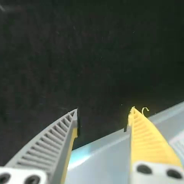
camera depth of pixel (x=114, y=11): 23.8 cm
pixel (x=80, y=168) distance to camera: 20.7 cm
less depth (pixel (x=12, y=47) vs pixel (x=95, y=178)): Pixel (x=95, y=178)
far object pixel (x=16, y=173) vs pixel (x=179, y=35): Pixel (x=179, y=35)
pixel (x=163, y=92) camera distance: 20.1 cm
